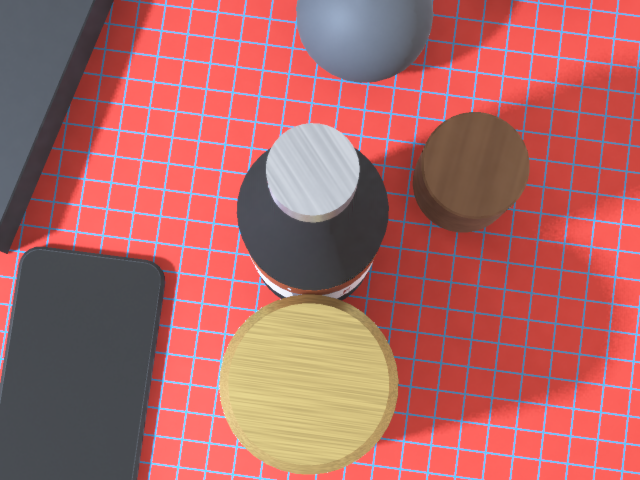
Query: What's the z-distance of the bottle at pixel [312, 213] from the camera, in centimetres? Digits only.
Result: 40.2
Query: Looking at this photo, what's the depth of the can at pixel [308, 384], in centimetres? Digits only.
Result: 51.5
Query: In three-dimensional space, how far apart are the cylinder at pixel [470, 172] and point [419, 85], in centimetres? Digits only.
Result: 7.8
